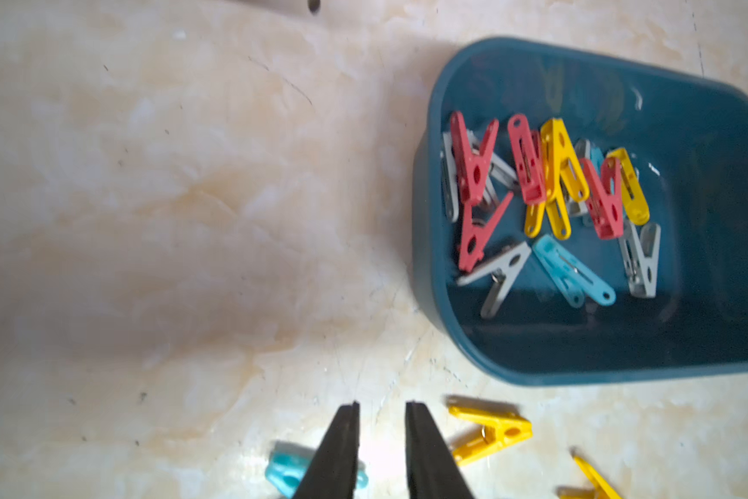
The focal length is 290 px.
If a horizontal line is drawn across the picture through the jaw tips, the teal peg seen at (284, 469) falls below it.
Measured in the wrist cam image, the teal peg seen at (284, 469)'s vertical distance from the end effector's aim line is 7.9cm down.
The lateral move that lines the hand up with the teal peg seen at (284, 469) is 5.1cm to the left.
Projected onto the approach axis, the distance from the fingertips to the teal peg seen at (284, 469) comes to 2.8cm.
